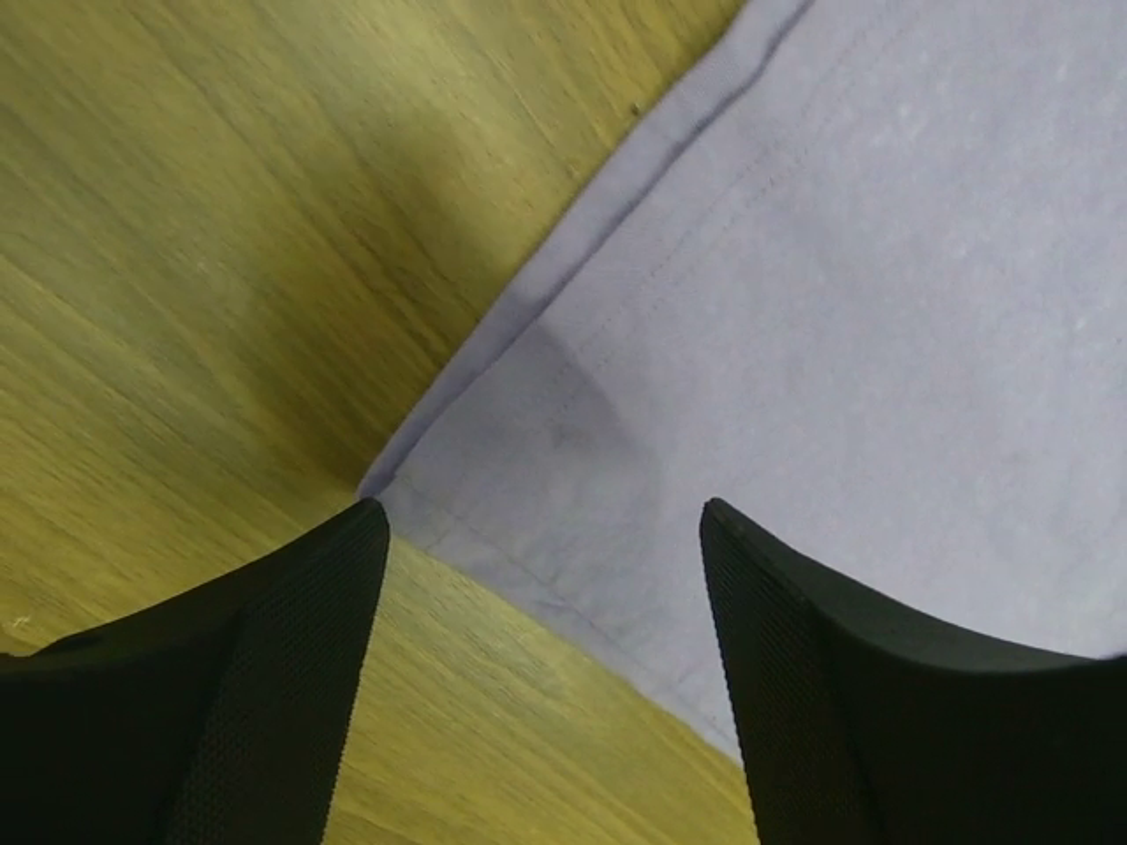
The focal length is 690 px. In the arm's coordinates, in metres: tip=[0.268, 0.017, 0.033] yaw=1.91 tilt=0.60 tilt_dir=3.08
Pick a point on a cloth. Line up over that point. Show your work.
Cloth: pixel (828, 307)
Spot straight below the gripper: (520, 482)
Gap right in the image ≈ 0.080 m
Gap up in the image ≈ 0.040 m
Image right, in the arm's axes = (cos(yaw), sin(yaw)) = (cos(1.91), sin(1.91)) = (-0.333, 0.943)
Image up, in the arm's axes = (-sin(yaw), cos(yaw)) = (-0.943, -0.333)
Move = gap right × image right + gap up × image up = 0.080 × (-0.333, 0.943) + 0.040 × (-0.943, -0.333) = (-0.064, 0.062) m
New position = tip + move = (0.268, 0.017) + (-0.064, 0.062) = (0.204, 0.079) m
Length of the move = √((-0.064)² + 0.062²) = 0.089 m
Lined up to begin with (within 0.02 m)? 0.089 ≥ 0.02, so no
